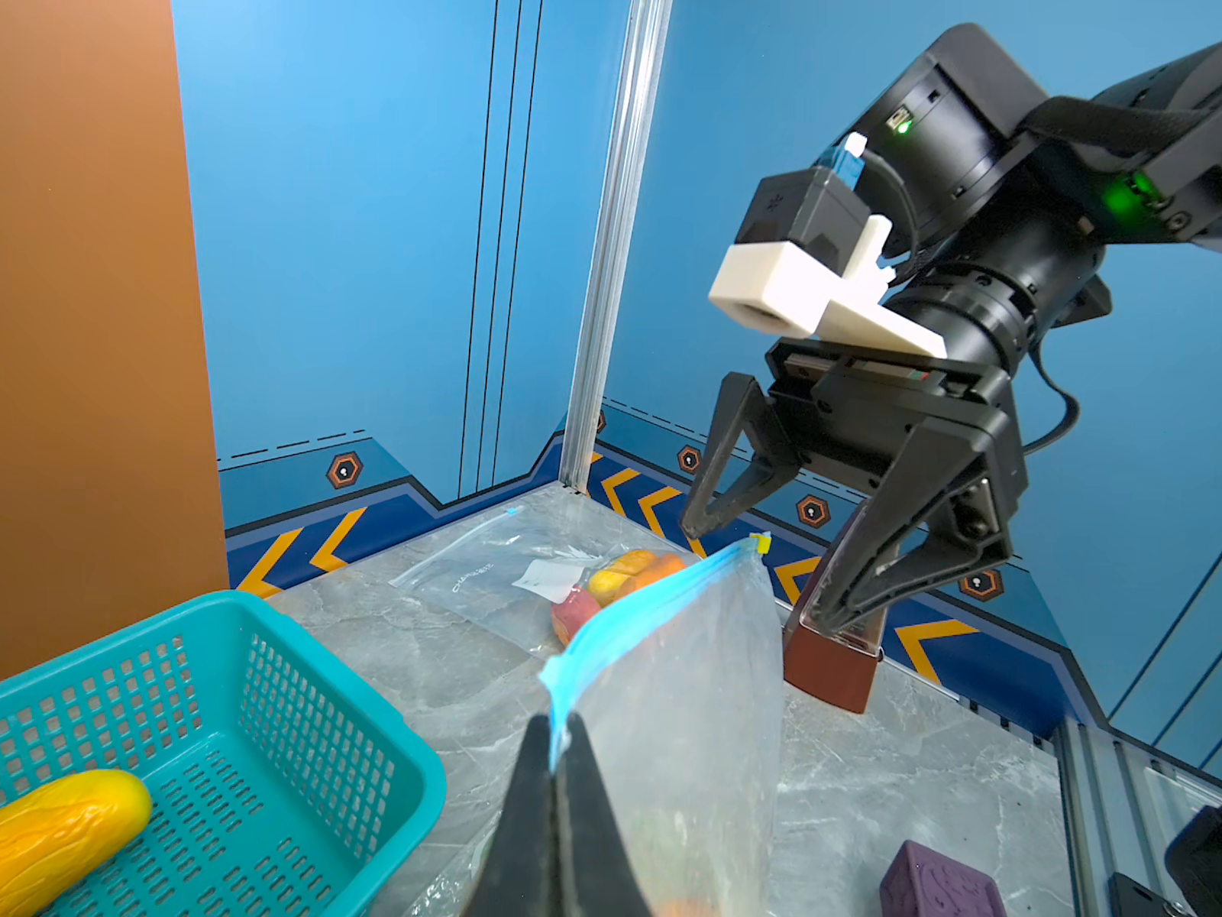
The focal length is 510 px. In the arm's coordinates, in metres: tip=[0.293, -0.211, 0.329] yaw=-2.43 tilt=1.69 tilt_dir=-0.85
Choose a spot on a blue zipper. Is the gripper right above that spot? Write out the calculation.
Blue zipper: pixel (643, 612)
Where the gripper would land: (559, 740)
Gap right in the picture: about 0.020 m
Gap up in the picture: about 0.033 m
Picture right, in the arm's axes = (cos(yaw), sin(yaw)) = (cos(-2.43), sin(-2.43)) = (-0.757, -0.653)
Picture up, in the arm's axes = (-sin(yaw), cos(yaw)) = (0.653, -0.757)
Move = gap right * picture right + gap up * picture up = 0.020 * (-0.757, -0.653) + 0.033 * (0.653, -0.757) = (0.006, -0.038) m
Goal = tip + move = (0.293, -0.211) + (0.006, -0.038) = (0.299, -0.249) m
Length of the move = sqrt(0.006^2 + (-0.038)^2) = 0.038 m
Lined up (within 0.02 m)? 0.038 >= 0.02, so no
